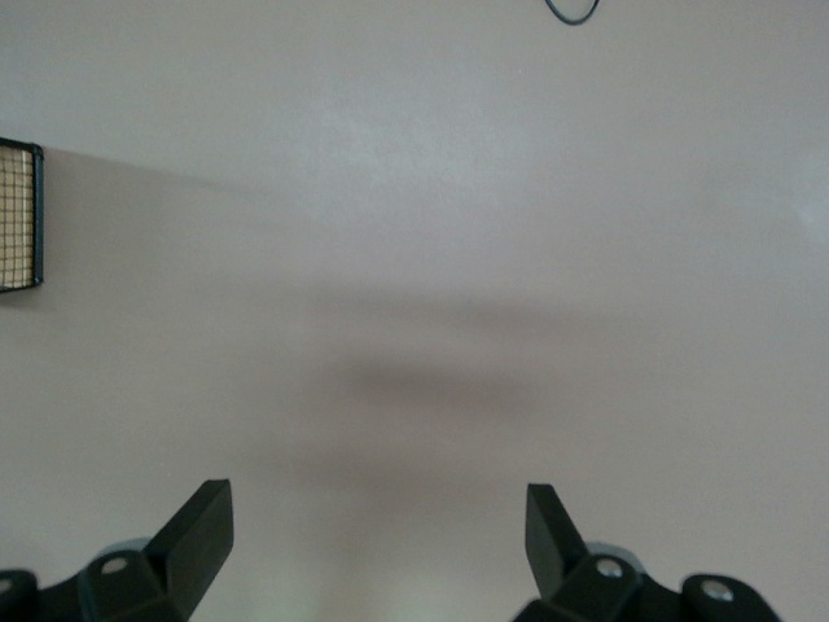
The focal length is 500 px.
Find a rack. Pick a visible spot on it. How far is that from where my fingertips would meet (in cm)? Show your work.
Where the fingertips would meet: pixel (384, 495), depth ~ 16.4 cm
Rack: pixel (20, 214), depth ~ 53.4 cm
Forward = object depth - fingertip depth = 53.4 - 16.4 = 37.0 cm
Right of the fingertips ~ -41.7 cm
Down from the fingertips ~ -16.6 cm
Straight-line distance = sqrt(forward**2 + right**2 + down**2) = sqrt(37.0**2 + (-41.7)**2 + (-16.6)**2) = 58.2 cm
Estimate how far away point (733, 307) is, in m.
0.571
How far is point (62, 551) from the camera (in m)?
0.636
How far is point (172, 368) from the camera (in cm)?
59.0
